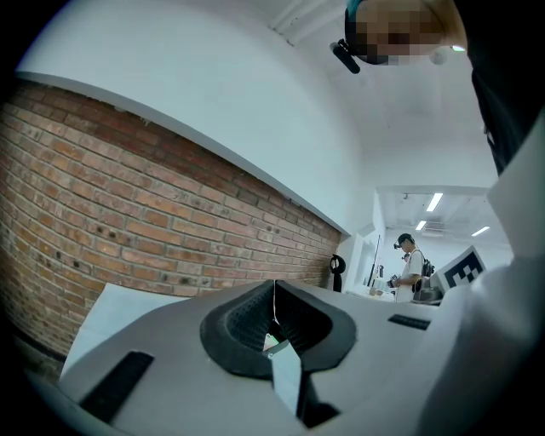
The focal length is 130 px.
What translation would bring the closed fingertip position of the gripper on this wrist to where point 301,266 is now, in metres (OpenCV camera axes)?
(0.219, 0.347, 0.876)

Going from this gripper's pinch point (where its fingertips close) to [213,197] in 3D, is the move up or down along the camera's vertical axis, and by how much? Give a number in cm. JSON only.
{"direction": "up", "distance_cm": 14.5}

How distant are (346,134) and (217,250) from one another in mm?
1659

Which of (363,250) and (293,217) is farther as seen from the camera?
(363,250)

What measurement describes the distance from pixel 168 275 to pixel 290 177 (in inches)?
28.96

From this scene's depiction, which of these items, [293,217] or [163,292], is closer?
[163,292]

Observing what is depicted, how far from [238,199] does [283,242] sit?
1.354 ft

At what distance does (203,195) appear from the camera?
0.513 meters

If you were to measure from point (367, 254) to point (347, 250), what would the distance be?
1505 millimetres

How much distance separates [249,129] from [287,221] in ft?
1.914

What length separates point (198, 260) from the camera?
0.512 metres

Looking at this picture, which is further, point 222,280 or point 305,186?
point 305,186

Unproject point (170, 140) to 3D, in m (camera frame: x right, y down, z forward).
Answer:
(-0.417, -0.313, 0.397)

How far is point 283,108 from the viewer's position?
58.7 centimetres

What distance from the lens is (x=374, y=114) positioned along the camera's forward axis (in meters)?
1.214

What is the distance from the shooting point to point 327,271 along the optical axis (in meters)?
1.299

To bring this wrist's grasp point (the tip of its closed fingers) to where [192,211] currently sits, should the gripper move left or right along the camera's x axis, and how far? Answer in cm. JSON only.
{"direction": "left", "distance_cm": 34.7}

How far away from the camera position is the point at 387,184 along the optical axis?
48.95 inches

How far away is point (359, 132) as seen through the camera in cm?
160.6

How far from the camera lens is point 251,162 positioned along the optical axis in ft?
1.652

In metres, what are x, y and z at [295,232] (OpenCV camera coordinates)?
(0.159, 0.112, 0.910)

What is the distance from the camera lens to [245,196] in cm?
64.7

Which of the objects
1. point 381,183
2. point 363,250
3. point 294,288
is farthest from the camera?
point 363,250

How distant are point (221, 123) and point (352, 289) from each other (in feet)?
6.451

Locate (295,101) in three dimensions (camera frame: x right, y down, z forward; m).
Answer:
(0.140, -0.734, 0.645)

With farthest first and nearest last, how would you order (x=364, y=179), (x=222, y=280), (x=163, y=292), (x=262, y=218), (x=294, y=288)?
(x=364, y=179) > (x=262, y=218) > (x=222, y=280) > (x=163, y=292) > (x=294, y=288)

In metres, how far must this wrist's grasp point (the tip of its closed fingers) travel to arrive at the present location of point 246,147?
0.516
